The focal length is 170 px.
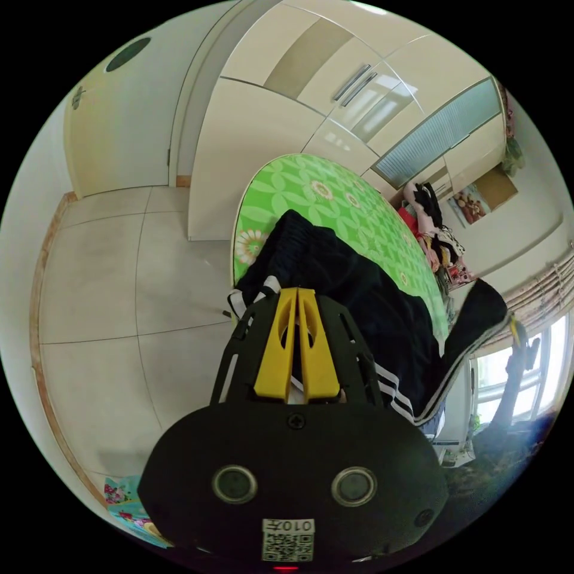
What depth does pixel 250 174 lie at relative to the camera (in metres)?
0.787

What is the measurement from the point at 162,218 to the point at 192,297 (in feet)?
2.423

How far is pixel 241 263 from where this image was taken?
23.2 centimetres

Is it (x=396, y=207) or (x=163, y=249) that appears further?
(x=396, y=207)

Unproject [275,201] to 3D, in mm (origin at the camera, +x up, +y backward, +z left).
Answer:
(189, -317, 26)

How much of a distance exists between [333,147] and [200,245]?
44.84 inches

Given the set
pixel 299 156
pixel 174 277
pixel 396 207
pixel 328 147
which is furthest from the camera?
pixel 396 207

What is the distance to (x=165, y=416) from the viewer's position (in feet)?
2.217

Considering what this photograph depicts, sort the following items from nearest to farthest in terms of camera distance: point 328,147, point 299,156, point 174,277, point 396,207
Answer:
point 299,156, point 328,147, point 174,277, point 396,207

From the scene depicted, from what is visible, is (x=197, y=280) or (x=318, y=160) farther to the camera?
(x=197, y=280)

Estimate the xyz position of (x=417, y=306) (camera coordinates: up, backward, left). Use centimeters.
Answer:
(-4.3, -43.2, -40.3)

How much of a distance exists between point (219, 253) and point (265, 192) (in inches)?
40.70

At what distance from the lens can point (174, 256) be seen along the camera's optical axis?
1030 millimetres

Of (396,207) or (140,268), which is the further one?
(396,207)

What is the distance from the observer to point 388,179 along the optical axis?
1058mm

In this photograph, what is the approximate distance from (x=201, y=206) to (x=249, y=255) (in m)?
0.918

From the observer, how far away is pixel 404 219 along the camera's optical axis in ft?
4.057

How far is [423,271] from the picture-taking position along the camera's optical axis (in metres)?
0.769

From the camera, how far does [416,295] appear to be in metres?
0.561

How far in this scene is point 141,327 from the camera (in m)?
0.788

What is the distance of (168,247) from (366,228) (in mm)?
1262

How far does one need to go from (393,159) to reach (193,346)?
190.7 cm

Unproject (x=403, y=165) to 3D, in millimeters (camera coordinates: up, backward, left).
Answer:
(1007, -906, -915)
